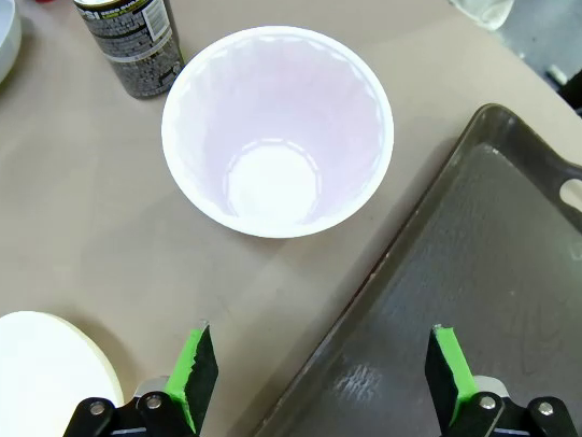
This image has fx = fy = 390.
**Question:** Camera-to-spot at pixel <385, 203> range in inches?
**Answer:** 9.3

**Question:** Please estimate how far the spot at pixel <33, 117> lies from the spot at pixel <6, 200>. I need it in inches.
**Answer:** 2.6

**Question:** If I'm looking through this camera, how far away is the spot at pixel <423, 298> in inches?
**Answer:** 9.2

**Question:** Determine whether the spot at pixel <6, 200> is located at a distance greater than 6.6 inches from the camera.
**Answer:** Yes

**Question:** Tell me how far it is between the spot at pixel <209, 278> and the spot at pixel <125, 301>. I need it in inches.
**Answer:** 2.2

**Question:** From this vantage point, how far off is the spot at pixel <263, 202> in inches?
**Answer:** 8.8

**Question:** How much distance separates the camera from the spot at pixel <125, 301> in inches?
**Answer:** 8.8

